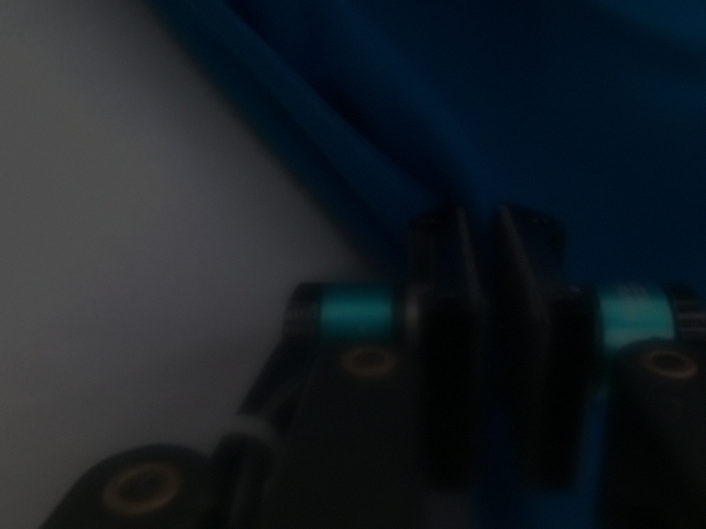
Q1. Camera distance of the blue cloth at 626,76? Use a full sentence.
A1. The scene depth at the blue cloth at 626,76 is 0.170 meters.

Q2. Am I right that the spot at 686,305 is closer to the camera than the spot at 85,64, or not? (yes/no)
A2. yes

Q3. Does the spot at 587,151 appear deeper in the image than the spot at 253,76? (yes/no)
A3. yes

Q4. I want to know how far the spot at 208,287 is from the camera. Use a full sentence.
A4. The camera is separated from the spot at 208,287 by 0.113 meters.

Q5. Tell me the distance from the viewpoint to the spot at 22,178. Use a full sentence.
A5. The z-distance from the camera to the spot at 22,178 is 0.113 meters.

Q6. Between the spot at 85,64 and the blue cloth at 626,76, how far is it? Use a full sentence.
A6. Going straight from the blue cloth at 626,76 to the spot at 85,64 covers 0.132 meters.

